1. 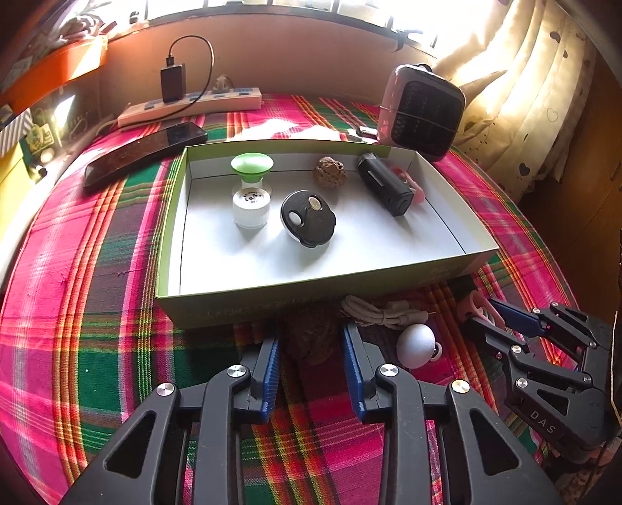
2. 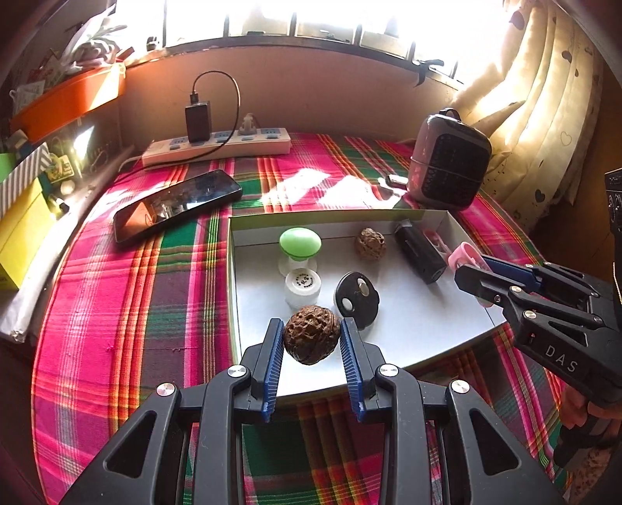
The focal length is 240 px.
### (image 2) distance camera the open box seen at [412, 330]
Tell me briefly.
About 7.0 inches.

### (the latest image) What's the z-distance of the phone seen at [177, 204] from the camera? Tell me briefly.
About 9.2 inches from the camera.

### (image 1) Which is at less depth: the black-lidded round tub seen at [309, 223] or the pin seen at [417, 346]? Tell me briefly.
The pin is the nearer one.

